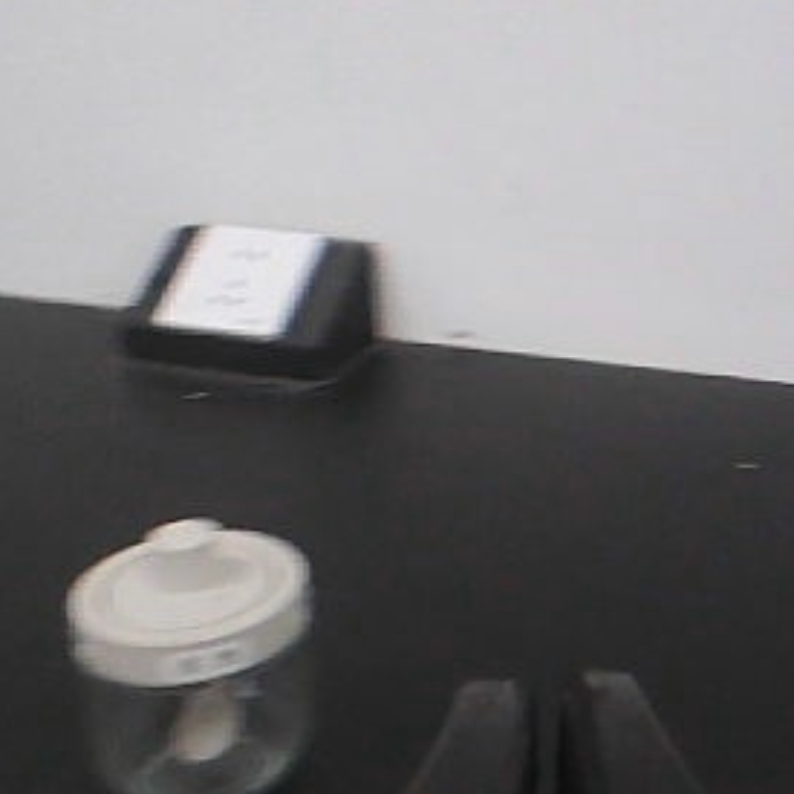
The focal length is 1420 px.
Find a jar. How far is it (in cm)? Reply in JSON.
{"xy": [189, 625], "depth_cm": 48.5}
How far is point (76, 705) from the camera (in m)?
0.582
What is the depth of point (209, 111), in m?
0.943
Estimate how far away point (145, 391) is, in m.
0.879
